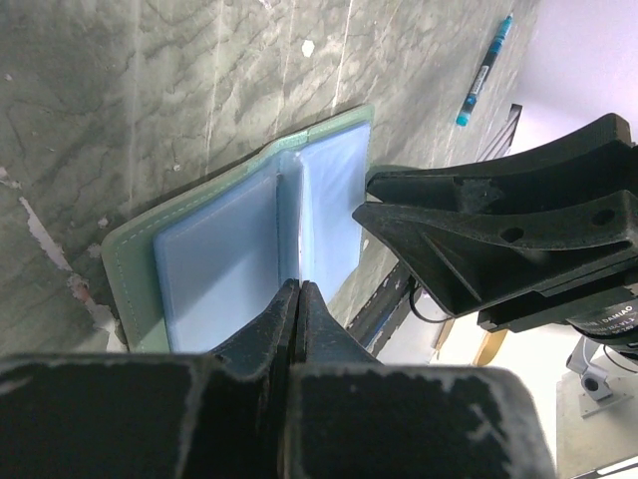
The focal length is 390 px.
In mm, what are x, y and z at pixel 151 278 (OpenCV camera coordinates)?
(-57, 12, 132)

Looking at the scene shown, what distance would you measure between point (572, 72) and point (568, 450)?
0.636 metres

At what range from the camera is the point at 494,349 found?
0.965 m

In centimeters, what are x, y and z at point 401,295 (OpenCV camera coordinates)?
(9.0, 5.8, 42.5)

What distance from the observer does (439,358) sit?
100.7 centimetres

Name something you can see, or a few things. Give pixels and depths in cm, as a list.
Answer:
- teal pen [485,70]: 36.3 cm

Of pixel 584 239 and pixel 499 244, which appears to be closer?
pixel 584 239

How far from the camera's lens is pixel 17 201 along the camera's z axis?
93mm

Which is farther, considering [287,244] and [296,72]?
[287,244]

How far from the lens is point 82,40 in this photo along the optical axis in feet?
0.302

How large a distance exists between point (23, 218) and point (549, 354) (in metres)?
1.093

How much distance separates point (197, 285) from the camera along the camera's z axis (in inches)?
5.76

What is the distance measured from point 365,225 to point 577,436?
76.7cm

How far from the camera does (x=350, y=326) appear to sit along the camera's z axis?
330mm

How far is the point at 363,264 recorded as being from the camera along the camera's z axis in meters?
0.304

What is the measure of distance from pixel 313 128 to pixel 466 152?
321 mm

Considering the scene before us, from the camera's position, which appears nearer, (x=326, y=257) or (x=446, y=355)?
(x=326, y=257)

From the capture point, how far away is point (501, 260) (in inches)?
7.37
